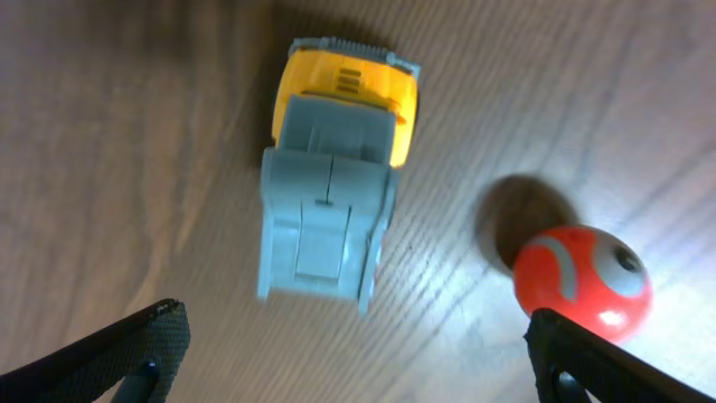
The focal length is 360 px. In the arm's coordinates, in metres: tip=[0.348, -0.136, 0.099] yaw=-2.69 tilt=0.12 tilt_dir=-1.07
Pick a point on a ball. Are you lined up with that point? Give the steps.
Ball: at (577, 270)
Spot straight below the gripper: (355, 252)
Error right in the picture ≈ 0.097 m
Error up in the picture ≈ -0.015 m
Picture right, in the arm's axes = (cos(yaw), sin(yaw)) = (cos(-2.69), sin(-2.69)) = (-0.900, -0.436)
Picture up, in the arm's axes = (-sin(yaw), cos(yaw)) = (0.436, -0.900)
Move = error right × picture right + error up × picture up = 0.097 × (-0.900, -0.436) + (-0.015) × (0.436, -0.900) = (-0.094, -0.029) m
Goal = tip + move = (0.348, -0.136) + (-0.094, -0.029) = (0.254, -0.165) m
Length of the move = √((-0.094)² + (-0.029)²) = 0.098 m
Lined up (within 0.02 m)? 0.098 ≥ 0.02, so no
